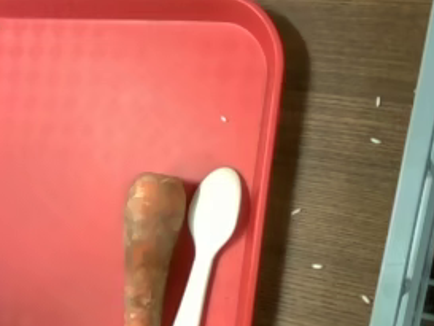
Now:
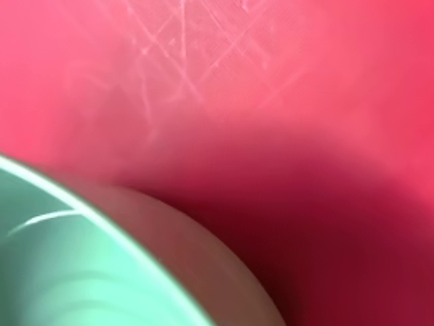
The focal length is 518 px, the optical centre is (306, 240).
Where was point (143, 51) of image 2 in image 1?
[35, 214]
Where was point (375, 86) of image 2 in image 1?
[92, 227]
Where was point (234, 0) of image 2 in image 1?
[60, 203]
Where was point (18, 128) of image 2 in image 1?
out of view
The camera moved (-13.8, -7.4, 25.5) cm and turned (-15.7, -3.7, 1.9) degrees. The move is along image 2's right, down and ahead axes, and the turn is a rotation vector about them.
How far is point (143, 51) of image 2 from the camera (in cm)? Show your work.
Match in image 1: (35, 214)
Lens distortion: small
Corrected for the turn = (35, 214) rotated by (15.7, 3.7, -1.9) degrees = (61, 78)
Shift in x = 61 − 143 = -82 px
Pixels from centre = 61 − 306 = -245 px
Depth = (focal length × move right − pixels from centre × move ahead) ÷ shift = (518 × (-13.8) − (-245) × 25.5) ÷ (-82) = (-7148.4 − (-6247.5)) ÷ (-82) = -900.9 ÷ (-82) = 11.0 cm
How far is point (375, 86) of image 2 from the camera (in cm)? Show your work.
Match in image 1: (92, 227)
Lens distortion: small
Corrected for the turn = (92, 227) rotated by (15.7, 3.7, -1.9) degrees = (119, 89)
Shift in x = 119 − 375 = -256 px
Pixels from centre = 119 − 306 = -187 px
Depth = (focal length × move right − pixels from centre × move ahead) ÷ shift = (518 × (-13.8) − (-187) × 25.5) ÷ (-256) = (-7148.4 − (-4768.5)) ÷ (-256) = -2379.9 ÷ (-256) = 9.3 cm
